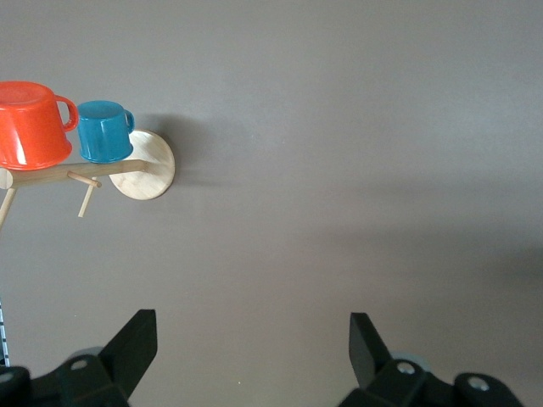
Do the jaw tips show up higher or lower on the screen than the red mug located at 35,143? lower
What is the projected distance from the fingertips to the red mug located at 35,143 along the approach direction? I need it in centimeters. about 17.5 cm
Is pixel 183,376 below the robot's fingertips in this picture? yes
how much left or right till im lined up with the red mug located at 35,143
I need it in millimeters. 232 mm left
